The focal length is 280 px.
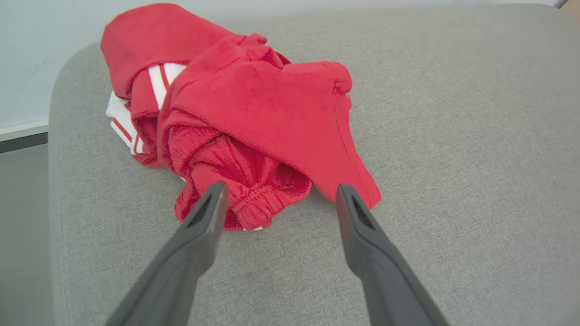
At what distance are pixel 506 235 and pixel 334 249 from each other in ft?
0.56

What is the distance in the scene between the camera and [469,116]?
333mm

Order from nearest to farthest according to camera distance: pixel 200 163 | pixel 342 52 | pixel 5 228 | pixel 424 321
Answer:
pixel 424 321 < pixel 200 163 < pixel 342 52 < pixel 5 228

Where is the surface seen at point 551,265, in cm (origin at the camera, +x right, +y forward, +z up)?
(24.9, 25.1, -9.8)

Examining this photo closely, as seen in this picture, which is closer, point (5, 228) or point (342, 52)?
point (342, 52)

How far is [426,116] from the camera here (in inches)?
12.69

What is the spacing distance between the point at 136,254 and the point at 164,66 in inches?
5.62

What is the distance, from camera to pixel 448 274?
23.2 cm

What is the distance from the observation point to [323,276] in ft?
0.73

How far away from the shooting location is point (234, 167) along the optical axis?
0.512 ft

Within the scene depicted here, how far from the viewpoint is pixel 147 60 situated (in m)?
0.18

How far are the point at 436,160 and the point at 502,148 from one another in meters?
0.09

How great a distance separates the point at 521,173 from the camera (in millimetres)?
299

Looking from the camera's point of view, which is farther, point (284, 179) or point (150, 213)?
point (150, 213)

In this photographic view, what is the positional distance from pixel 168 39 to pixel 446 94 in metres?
0.32

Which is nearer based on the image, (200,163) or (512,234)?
(200,163)

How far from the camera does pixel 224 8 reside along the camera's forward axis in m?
0.48

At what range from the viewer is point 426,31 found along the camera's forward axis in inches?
16.42

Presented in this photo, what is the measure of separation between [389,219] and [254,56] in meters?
0.18

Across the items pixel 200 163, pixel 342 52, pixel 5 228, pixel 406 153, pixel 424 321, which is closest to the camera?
pixel 424 321

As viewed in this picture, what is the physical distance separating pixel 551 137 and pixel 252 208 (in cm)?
39.3

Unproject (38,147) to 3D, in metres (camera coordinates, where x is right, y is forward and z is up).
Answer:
(-0.590, 0.615, 0.037)

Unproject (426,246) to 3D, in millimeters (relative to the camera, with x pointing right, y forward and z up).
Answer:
(121, 243, -75)
